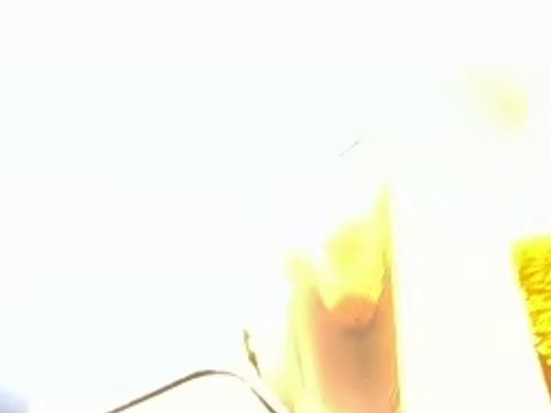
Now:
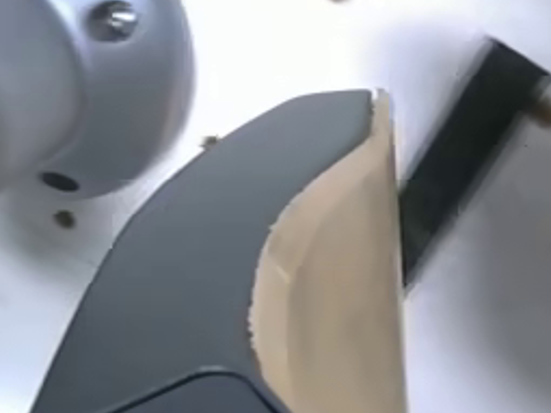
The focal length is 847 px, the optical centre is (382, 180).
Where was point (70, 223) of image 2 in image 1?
out of view
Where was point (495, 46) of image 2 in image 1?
out of view
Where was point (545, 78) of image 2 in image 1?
out of view
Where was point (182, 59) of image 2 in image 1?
out of view
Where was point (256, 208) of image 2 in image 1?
out of view
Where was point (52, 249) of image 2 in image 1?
out of view
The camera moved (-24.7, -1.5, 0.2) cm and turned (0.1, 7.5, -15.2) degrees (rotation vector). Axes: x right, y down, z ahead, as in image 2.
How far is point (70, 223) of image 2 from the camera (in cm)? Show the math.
Match in image 1: out of view, so can't triangulate
Estimated depth ≈ 29.1 cm
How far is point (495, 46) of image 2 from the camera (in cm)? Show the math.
Match in image 1: out of view, so can't triangulate
Estimated depth ≈ 21.7 cm
